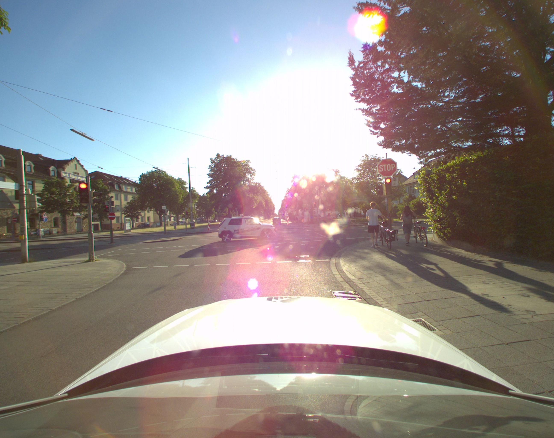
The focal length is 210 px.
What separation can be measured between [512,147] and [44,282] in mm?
11826

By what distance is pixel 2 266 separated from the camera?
26.9 ft

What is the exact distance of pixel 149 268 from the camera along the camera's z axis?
6635mm

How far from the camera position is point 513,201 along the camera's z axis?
5.07 m

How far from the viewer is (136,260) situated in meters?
8.49

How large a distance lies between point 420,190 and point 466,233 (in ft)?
9.01

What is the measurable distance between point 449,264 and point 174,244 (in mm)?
13673

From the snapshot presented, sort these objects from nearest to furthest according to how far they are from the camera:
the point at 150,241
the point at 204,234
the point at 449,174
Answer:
the point at 449,174 < the point at 150,241 < the point at 204,234

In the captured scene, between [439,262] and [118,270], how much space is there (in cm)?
940

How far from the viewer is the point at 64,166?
46159 millimetres

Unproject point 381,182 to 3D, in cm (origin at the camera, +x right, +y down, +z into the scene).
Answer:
(1645, -574, 3397)

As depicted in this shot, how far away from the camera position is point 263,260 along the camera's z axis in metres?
7.51

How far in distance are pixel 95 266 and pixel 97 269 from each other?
72cm

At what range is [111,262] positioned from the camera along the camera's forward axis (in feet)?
26.5

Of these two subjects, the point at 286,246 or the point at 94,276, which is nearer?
the point at 94,276

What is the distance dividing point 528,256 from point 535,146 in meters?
2.55

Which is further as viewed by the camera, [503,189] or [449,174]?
[449,174]

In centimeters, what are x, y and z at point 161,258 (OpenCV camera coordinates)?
(-483, 164, 842)

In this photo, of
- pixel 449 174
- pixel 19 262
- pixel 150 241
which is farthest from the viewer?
pixel 150 241

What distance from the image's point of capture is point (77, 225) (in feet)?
160

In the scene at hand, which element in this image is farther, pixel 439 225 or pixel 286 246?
pixel 286 246

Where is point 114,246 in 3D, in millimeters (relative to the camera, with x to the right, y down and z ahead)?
(-10971, 1854, 13655)

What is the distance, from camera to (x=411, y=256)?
651 centimetres
